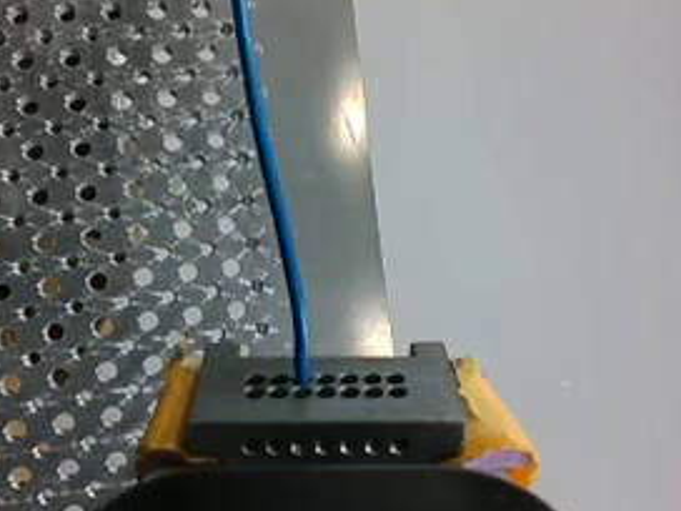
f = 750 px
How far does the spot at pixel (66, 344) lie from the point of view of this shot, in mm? approx. 324 mm
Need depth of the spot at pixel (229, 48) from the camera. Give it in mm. approx. 349 mm
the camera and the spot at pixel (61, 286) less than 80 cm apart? yep
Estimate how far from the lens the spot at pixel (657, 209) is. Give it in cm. approx. 102.4 cm
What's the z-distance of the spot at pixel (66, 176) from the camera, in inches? approx. 12.9 in
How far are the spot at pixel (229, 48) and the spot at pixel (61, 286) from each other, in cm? approx. 13.2 cm
